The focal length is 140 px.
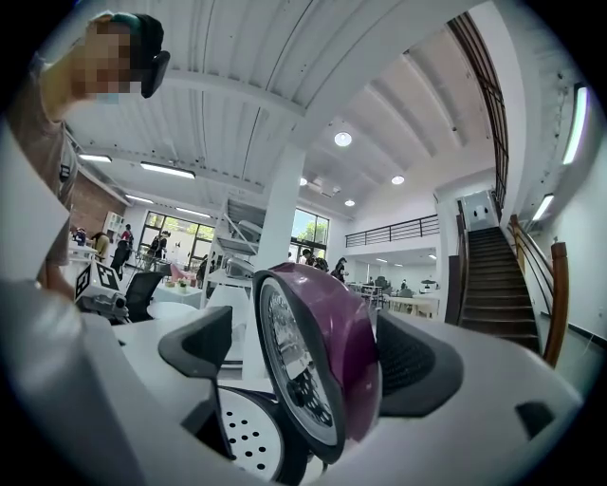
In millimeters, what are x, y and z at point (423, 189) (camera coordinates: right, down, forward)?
(5311, -2285, 5011)

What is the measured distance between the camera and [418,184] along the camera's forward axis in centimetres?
521.9

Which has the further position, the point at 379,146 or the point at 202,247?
the point at 202,247

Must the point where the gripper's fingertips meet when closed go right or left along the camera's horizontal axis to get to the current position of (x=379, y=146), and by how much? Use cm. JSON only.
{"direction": "right", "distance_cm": 317.4}

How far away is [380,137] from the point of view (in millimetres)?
4460

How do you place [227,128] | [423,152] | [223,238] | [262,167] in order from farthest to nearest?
[423,152], [262,167], [227,128], [223,238]

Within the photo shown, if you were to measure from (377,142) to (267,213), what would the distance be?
601.6 centimetres

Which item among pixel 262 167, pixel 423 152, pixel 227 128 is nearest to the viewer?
pixel 227 128

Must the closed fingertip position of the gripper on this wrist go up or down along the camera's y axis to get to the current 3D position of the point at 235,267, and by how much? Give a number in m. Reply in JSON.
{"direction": "down", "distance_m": 0.265}

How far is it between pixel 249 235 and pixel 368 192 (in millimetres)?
7961

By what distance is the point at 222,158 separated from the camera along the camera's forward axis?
214.6 cm

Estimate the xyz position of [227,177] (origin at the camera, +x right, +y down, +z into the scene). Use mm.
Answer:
(-1577, -1342, 2650)

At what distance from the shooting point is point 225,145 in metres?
1.844

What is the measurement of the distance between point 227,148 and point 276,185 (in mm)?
1409

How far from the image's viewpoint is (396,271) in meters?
6.467

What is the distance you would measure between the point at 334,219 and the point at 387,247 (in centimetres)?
333.2

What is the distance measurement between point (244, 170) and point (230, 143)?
2.216ft

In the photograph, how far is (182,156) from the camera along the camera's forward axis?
198.2 cm

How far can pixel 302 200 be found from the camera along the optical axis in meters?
7.419

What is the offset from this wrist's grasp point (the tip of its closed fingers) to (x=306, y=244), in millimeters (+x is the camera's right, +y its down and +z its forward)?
(231, 121, 7764)

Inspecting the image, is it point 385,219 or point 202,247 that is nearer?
point 202,247

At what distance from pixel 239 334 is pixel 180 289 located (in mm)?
1067

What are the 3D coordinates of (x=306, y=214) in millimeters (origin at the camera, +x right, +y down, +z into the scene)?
(233, -1505, 8114)

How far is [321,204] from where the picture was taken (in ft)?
25.313

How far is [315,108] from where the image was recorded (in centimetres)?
107.9

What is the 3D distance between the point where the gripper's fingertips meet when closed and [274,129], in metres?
2.124

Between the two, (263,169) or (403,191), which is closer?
(263,169)
